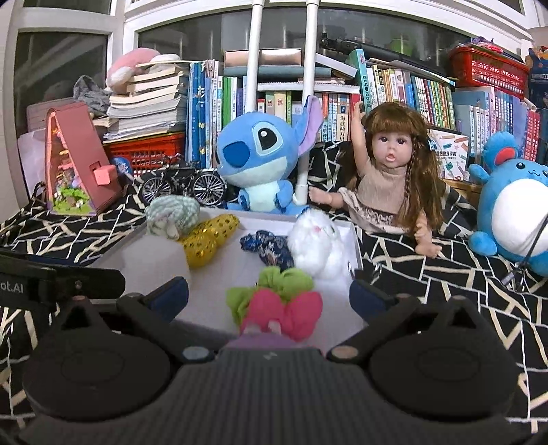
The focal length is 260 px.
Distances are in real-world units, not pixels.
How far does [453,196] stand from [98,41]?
3.608 feet

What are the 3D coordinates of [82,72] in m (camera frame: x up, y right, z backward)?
(0.462, -0.597, -0.537)

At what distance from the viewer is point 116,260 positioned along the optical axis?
0.289 m

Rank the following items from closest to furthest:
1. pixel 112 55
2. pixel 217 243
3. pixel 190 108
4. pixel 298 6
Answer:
pixel 217 243, pixel 190 108, pixel 298 6, pixel 112 55

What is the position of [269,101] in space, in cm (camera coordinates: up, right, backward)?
(24.3, -0.3, -48.7)

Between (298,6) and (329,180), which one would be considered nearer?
(329,180)

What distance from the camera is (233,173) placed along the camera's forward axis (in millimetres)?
402

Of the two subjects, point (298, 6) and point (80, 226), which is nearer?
point (80, 226)

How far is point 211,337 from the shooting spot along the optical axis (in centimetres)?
19.0

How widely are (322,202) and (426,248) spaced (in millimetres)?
199

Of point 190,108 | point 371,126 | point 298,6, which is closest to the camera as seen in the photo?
point 371,126

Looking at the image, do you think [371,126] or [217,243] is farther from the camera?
[371,126]

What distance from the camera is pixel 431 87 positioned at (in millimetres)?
427

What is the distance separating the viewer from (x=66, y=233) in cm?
37.4

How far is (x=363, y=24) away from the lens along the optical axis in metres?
0.566

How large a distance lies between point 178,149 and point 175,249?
33.5cm

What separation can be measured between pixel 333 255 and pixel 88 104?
70.5 cm

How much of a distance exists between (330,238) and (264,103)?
13.51 inches

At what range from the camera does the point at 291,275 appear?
0.244 m

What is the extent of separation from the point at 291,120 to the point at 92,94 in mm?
600

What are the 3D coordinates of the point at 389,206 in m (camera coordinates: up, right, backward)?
(0.021, 0.197, -0.395)

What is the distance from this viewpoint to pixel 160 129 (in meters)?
0.467

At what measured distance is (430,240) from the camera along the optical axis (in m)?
0.354
